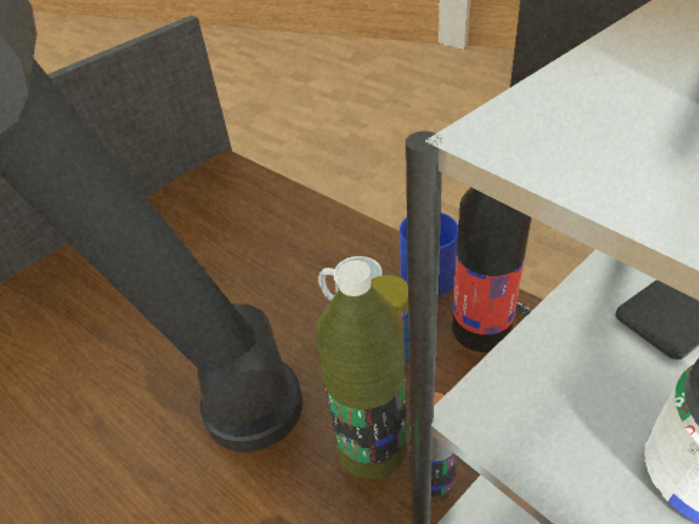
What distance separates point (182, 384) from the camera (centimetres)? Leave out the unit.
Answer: 83.6
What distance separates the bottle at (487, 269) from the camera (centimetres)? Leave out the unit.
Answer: 71.7
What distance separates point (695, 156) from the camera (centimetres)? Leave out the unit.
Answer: 26.1
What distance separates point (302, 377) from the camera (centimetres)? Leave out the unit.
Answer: 82.6
